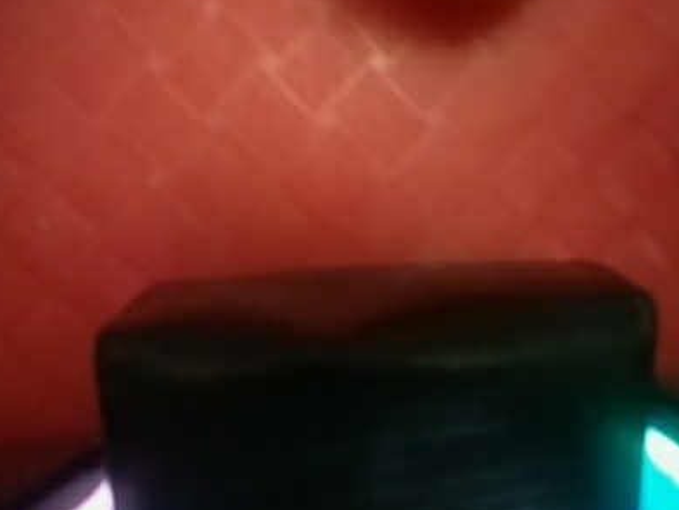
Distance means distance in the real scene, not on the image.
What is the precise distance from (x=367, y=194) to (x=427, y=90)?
0.043ft

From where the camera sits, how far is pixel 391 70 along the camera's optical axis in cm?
6.2

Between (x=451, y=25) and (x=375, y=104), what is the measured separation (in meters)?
0.01

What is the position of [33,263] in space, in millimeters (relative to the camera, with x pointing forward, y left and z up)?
(62, 33, -1)

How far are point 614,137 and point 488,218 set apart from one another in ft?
0.06

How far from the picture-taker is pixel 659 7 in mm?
63

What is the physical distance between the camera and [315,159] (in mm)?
62

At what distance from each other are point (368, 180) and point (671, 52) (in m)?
0.04

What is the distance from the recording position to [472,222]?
64mm

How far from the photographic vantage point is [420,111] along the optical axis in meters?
0.06

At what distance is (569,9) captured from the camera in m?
0.06

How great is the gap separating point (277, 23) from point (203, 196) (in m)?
0.02

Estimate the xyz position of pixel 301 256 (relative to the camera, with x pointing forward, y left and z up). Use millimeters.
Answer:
(63, 4, 0)

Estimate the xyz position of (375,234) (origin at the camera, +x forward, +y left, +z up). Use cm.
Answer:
(6.3, -0.4, 0.2)

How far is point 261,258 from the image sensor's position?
0.06 m

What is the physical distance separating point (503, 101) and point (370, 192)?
0.060 feet

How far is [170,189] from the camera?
6.2 cm

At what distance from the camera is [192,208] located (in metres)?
0.06
